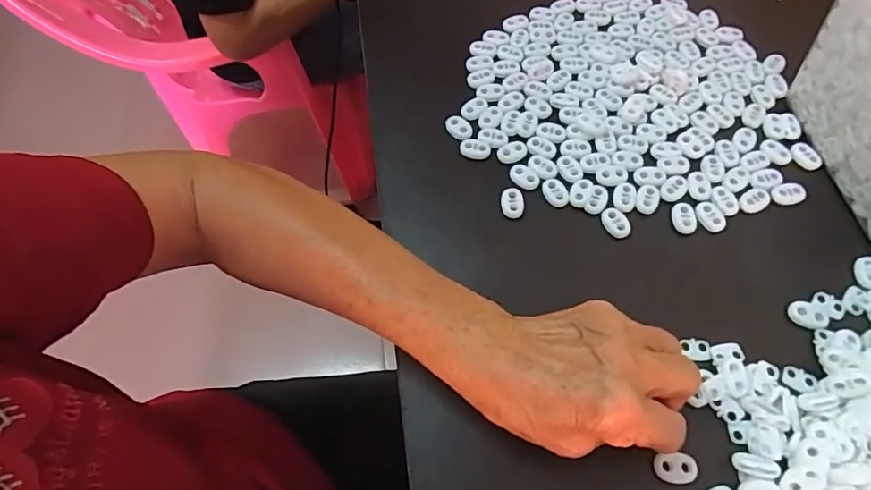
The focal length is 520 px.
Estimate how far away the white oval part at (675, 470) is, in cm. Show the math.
Opposite edges: (653, 468), (698, 468)
Real size ≈ 2.4 cm
Size in pixels = 698 - 653 = 45 px
Distance = focal length · real size / size in pixels = 520 · 2.4 / 45 = 27.7 cm
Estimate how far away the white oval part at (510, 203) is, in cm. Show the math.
Opposite edges: (512, 187), (512, 219)
Real size ≈ 2.2 cm
Size in pixels = 219 - 187 = 32 px
Distance = focal length · real size / size in pixels = 520 · 2.2 / 32 = 35.8 cm
